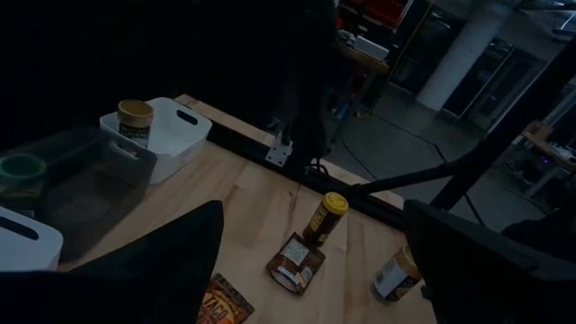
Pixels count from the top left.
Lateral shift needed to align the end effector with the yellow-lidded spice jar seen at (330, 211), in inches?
2.5 inches to the right.

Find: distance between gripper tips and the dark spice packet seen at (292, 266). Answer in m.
0.430 metres.

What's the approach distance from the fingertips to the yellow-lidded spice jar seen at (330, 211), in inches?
15.0 inches.

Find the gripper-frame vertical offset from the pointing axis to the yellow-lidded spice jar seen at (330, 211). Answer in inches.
8.2 inches down.

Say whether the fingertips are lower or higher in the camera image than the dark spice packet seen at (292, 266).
Higher.

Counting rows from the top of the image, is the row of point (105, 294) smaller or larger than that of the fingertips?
Larger.

